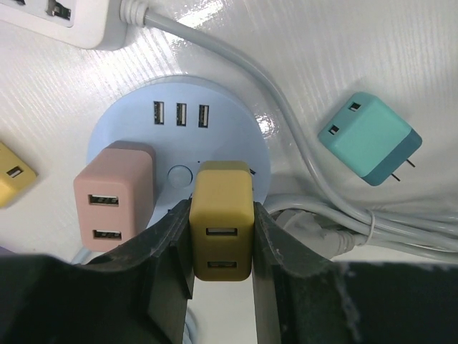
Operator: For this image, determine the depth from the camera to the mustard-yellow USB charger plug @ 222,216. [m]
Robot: 0.109 m
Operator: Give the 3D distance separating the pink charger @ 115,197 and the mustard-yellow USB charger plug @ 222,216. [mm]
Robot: 48 mm
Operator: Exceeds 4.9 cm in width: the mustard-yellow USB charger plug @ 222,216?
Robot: no
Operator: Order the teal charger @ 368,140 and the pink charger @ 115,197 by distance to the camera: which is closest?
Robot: the pink charger
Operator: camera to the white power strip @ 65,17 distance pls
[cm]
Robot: 12.7 cm
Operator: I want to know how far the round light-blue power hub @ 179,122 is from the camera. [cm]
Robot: 15.0 cm
